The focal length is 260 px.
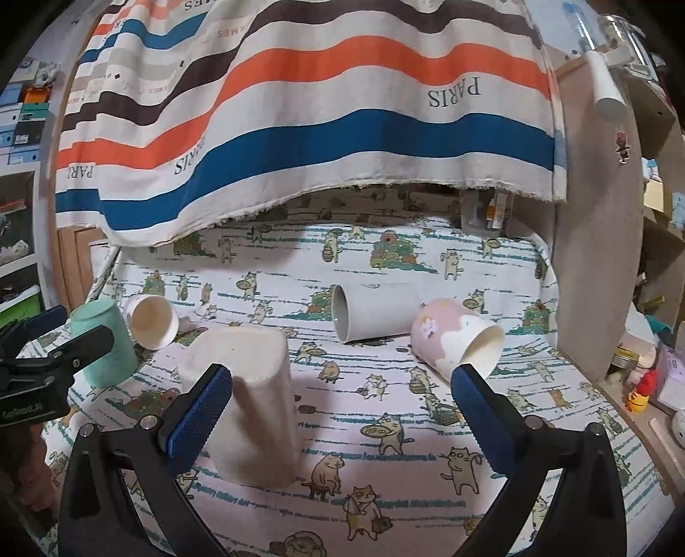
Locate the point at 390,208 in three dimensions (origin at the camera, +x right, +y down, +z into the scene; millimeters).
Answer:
(102, -174, 539)

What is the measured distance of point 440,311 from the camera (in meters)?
0.283

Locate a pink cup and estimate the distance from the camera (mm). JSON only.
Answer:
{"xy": [454, 339], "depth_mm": 246}

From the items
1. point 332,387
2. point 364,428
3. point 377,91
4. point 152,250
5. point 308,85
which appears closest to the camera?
point 364,428

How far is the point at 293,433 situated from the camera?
0.505 feet

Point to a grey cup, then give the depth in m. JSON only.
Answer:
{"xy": [373, 317], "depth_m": 0.336}

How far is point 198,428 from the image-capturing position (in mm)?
71

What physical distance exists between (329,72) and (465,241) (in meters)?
0.349

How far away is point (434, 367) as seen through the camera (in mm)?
276

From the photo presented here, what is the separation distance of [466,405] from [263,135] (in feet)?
1.191

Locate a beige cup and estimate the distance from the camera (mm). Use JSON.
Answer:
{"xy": [253, 399], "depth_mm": 122}

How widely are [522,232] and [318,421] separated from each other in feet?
1.527

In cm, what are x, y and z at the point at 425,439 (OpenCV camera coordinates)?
(7.1, 13.0, 19.3)

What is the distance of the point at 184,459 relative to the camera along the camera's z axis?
0.058 meters

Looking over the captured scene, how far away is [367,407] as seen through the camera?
239mm

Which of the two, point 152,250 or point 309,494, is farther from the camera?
point 152,250

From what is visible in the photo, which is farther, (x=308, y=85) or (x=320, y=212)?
(x=320, y=212)

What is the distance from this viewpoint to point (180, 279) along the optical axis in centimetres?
46.4

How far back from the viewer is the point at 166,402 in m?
0.212

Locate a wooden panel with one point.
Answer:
(595, 257)

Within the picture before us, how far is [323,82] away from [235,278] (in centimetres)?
36.8
